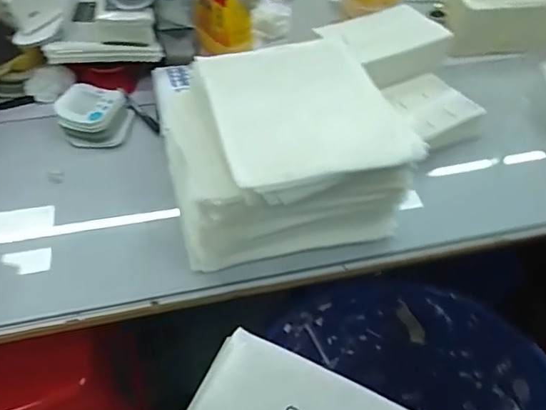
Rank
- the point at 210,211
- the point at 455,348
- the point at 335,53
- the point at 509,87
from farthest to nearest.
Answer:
the point at 509,87 → the point at 455,348 → the point at 335,53 → the point at 210,211

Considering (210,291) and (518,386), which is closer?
(210,291)

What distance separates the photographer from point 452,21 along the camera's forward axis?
1.013 m

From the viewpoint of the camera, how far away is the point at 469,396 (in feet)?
3.237

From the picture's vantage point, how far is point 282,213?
2.069ft

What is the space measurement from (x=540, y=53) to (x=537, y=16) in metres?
0.083

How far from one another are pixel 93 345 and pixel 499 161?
4.611 feet

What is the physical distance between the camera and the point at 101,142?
0.808 metres

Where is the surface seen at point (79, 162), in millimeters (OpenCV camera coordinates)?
(-310, -68, 809)

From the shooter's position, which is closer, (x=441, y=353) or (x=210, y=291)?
(x=210, y=291)

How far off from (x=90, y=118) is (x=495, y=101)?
2.730 ft

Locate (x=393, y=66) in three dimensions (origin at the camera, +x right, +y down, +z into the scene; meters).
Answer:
(0.207, -0.238, 0.876)

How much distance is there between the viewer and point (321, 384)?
386 millimetres

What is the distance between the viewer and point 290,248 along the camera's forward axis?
69.4cm

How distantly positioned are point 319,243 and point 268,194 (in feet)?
0.544

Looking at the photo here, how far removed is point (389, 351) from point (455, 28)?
2.163 ft

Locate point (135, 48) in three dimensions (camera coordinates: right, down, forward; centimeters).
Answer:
(-23.2, -26.2, 85.3)

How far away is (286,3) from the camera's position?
1.070 meters

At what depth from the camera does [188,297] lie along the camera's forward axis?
665 millimetres

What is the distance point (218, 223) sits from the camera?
2.020 ft

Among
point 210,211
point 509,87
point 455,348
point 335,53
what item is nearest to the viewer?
point 210,211

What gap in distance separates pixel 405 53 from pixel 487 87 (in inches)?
12.06
